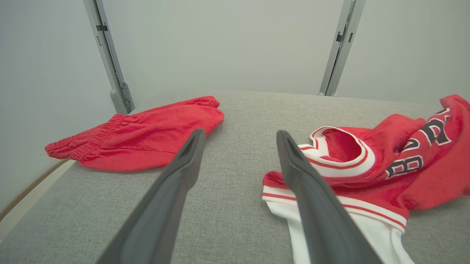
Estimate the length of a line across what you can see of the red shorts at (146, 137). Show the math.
Physical size ≈ 28.2 cm
Endpoints: (53, 157), (220, 123)
Apparent size = √((220 - 53)² + (157 - 123)²) = 170 px
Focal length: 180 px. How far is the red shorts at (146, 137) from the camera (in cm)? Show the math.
Depth = focal length × physical size / apparent size = 180 × 28.2 / 170 = 29.9 cm
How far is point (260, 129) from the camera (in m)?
0.330
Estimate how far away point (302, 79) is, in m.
0.819
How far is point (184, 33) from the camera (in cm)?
75.5
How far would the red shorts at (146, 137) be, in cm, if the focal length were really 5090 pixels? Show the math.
Depth = focal length × physical size / apparent size = 5090 × 28.2 / 170 = 844.3 cm
